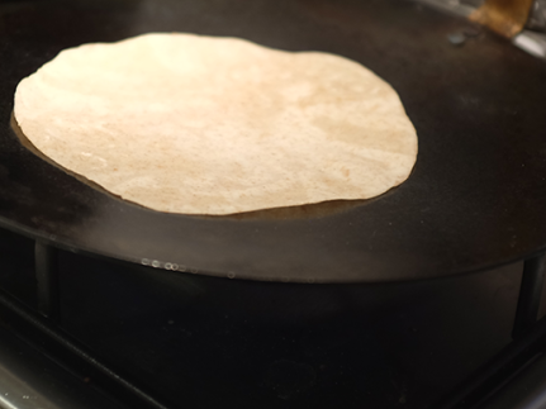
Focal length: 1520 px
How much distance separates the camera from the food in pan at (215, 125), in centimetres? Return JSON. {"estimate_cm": 54.2}
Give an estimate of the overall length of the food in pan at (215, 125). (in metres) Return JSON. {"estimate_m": 0.142}
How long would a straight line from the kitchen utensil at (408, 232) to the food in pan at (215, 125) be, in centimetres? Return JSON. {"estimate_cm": 9.2}
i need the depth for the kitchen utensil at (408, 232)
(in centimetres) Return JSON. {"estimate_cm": 48.1}
